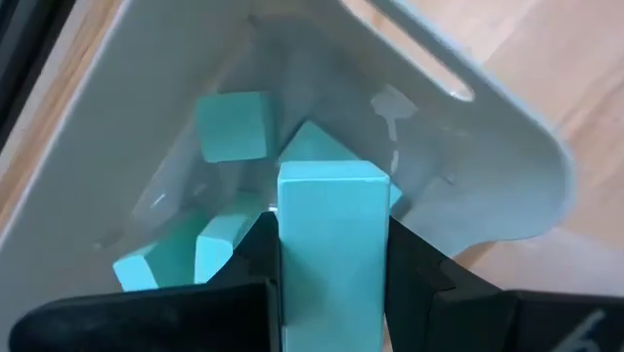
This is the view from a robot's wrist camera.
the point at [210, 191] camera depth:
19 centimetres.
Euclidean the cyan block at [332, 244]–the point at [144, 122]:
10 centimetres.
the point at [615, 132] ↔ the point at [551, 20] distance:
7 centimetres.
